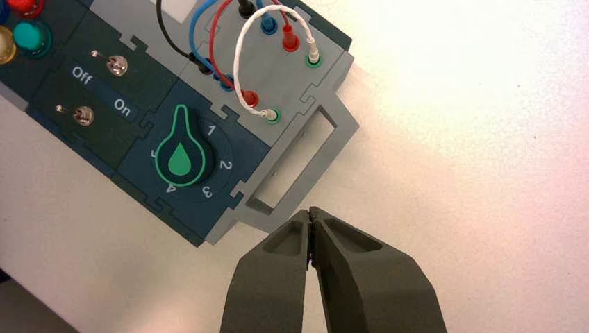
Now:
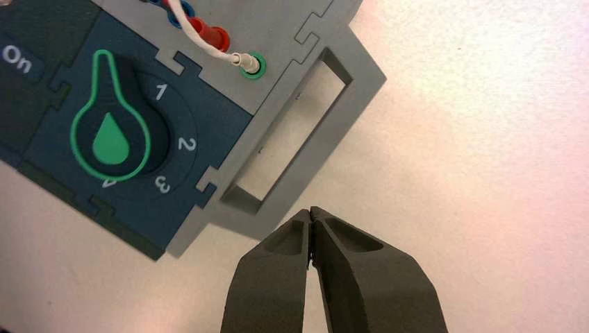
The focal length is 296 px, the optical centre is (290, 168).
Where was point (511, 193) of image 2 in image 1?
[361, 143]
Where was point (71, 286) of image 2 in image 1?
[26, 204]
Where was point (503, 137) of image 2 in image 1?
[352, 98]
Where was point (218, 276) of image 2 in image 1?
hidden
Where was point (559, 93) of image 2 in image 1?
[391, 67]
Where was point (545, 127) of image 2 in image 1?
[383, 92]
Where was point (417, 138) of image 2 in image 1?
hidden
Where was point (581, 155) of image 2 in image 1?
[410, 114]
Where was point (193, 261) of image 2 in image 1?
hidden
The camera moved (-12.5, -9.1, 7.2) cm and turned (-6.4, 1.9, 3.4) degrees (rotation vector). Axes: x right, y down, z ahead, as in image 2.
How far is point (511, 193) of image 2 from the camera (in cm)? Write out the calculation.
Same point in image 1: (361, 143)
Lens distortion: small
Without the rotation = (361, 143) rotated by (6.4, -1.9, -3.4) degrees = (349, 106)
Parallax in x = 349 - 511 = -162 px
Pixels from centre = 349 - 290 = 59 px
Depth = (focal length * move right - pixels from centre * move ahead) / parallax = (296 * (-12.5) - 59 * 7.2) / (-162) = (-3700 - 424.8) / (-162) = -4124.8 / (-162) = 25.5 cm
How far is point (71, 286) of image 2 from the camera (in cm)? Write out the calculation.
Same point in image 1: (26, 204)
Lens distortion: small
Without the rotation = (26, 204) rotated by (6.4, -1.9, -3.4) degrees = (12, 188)
Parallax in y = 188 - 286 = -98 px
Pixels from centre = 188 - 168 = 20 px
Depth = (focal length * move down - pixels from centre * move ahead) / parallax = (296 * (-9.1) - 20 * 7.2) / (-98) = (-2693.6 - 144) / (-98) = -2837.6 / (-98) = 29.0 cm
